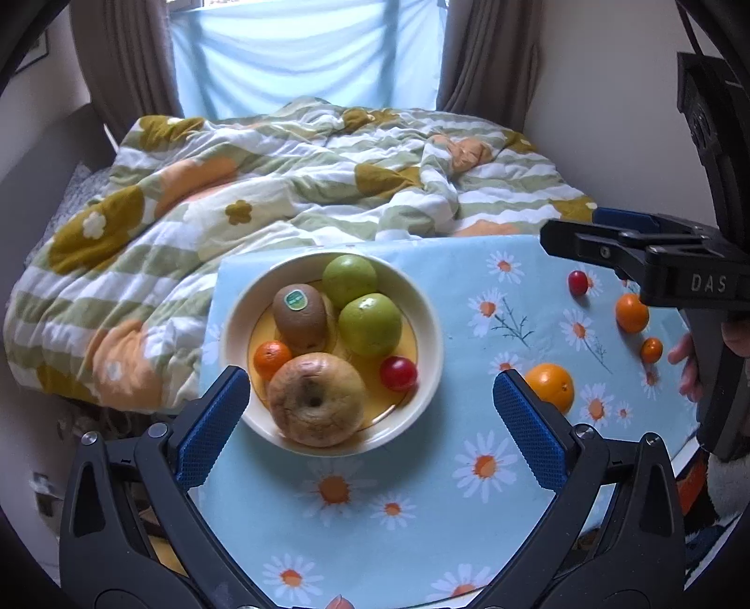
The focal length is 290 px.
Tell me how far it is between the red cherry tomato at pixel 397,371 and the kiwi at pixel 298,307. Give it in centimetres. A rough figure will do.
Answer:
around 10 cm
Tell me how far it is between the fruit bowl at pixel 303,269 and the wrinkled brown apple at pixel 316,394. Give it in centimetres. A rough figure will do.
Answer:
around 15 cm
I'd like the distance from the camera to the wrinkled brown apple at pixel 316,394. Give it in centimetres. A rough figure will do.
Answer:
around 19 cm
